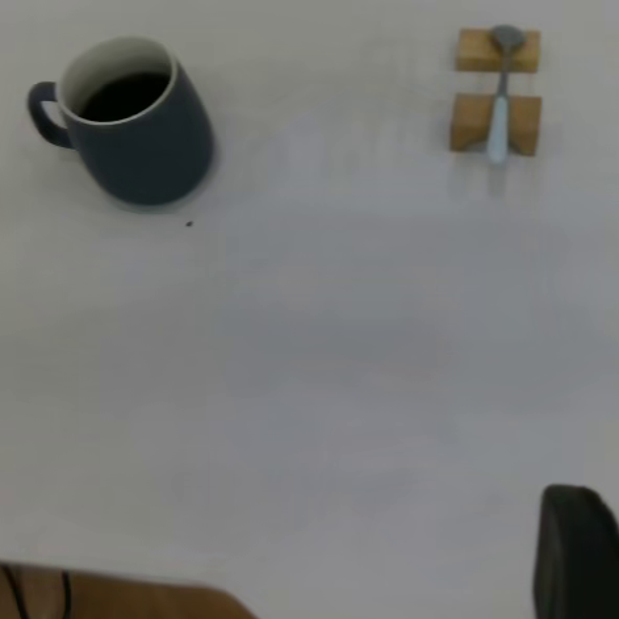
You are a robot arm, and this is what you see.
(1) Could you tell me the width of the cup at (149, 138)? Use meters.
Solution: 0.090
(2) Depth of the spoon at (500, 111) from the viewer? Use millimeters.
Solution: 541
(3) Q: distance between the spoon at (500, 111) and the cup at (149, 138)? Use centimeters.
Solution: 23.4
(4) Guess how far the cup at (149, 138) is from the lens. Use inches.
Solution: 20.6
